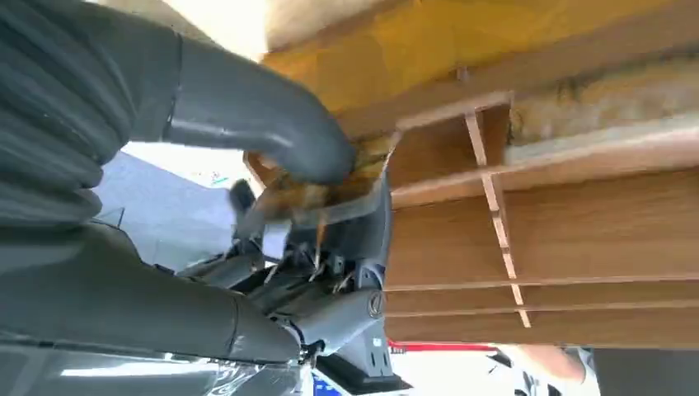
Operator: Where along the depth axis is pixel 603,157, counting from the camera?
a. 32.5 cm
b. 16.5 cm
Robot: b
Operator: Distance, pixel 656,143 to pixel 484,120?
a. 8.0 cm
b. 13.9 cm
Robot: a
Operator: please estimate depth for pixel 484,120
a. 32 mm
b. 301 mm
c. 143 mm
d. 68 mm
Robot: c
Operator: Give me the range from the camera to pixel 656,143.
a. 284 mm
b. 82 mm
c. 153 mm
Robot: c
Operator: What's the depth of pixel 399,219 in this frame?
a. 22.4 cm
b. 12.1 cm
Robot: a
